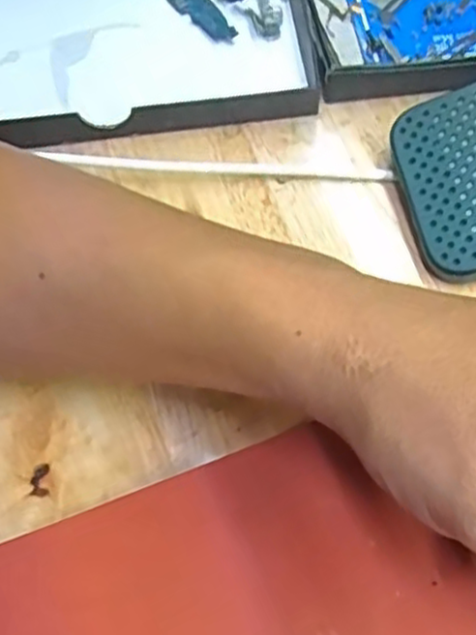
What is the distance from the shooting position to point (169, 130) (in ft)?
1.002

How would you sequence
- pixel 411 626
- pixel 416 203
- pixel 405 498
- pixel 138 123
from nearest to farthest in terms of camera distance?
pixel 405 498 < pixel 411 626 < pixel 416 203 < pixel 138 123

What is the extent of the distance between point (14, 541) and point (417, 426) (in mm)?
135

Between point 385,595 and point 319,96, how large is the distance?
19.5cm

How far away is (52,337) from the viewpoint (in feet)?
0.711

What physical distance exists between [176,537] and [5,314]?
0.083 meters

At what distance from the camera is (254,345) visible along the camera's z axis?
191 mm

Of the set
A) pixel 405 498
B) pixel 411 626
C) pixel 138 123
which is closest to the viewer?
pixel 405 498

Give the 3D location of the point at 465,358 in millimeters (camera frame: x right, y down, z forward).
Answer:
(54, 10, 168)

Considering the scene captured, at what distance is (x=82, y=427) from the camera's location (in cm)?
25.0

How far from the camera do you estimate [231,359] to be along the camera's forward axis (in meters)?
0.197

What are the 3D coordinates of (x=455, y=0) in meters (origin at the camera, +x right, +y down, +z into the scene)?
(0.095, -0.137, 0.321)

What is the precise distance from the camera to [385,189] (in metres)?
0.287

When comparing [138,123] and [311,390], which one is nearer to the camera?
[311,390]

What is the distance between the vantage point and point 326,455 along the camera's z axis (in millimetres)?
230

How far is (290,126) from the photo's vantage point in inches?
11.96

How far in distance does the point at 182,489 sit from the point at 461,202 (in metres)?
0.143

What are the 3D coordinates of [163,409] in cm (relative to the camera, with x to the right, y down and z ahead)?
(-2.5, 3.3, 25.1)

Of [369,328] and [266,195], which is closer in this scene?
[369,328]

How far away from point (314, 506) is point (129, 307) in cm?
8.5

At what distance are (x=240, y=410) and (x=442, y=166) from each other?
119 millimetres

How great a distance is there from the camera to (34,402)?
0.839 feet
